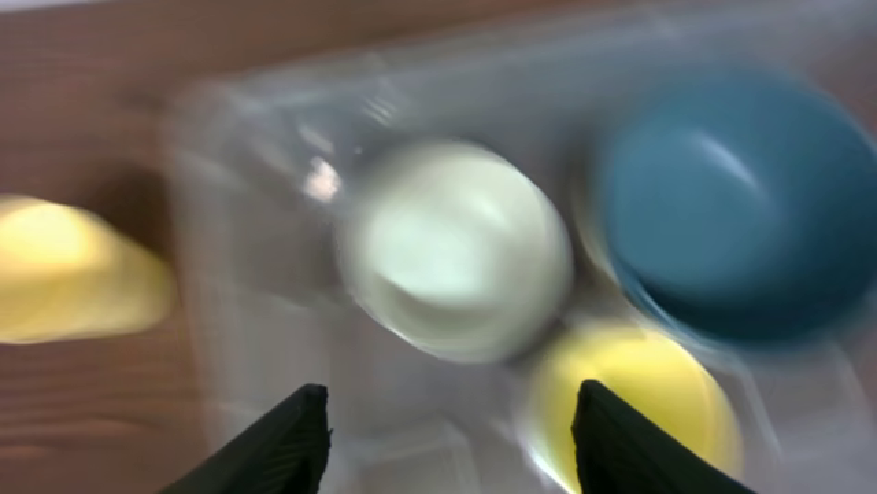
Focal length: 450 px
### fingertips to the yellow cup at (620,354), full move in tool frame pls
right 8.3 cm, down 6.1 cm, forward 9.1 cm

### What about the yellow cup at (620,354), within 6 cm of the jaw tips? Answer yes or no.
no

